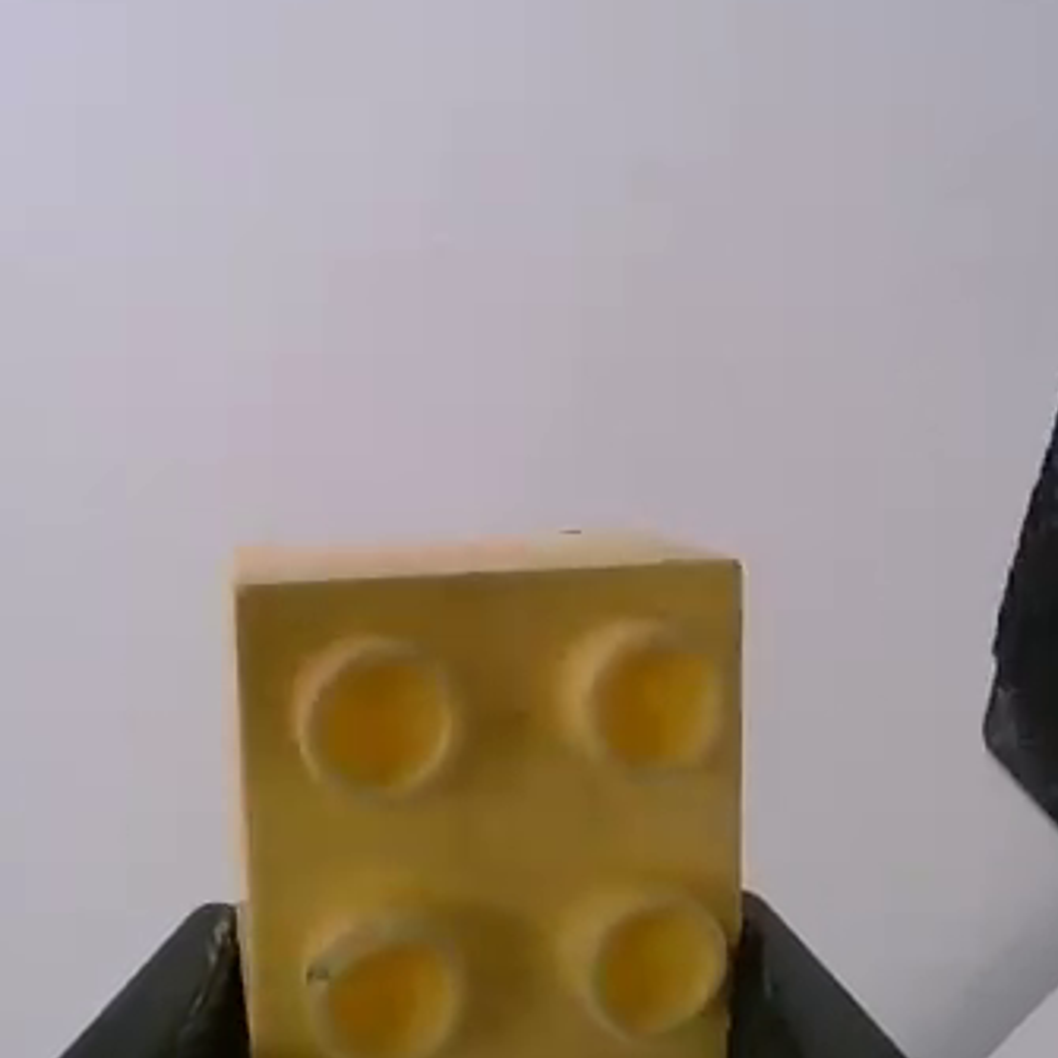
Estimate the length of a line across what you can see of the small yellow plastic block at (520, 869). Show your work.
Actual size ≈ 3.0 cm
Opposite edges: (247, 874), (736, 866)
Apparent size = √((736 − 247)² + (874 − 866)²) = 489 px
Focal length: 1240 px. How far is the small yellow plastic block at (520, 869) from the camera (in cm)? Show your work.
Depth = focal length × actual size / apparent size = 1240 × 3.0 / 489 = 7.6 cm
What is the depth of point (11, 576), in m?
0.468
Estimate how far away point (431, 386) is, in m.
0.445
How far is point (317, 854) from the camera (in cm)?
7.3
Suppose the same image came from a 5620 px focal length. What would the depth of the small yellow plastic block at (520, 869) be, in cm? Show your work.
Depth = focal length × actual size / apparent size = 5620 × 3.0 / 489 = 34.5 cm
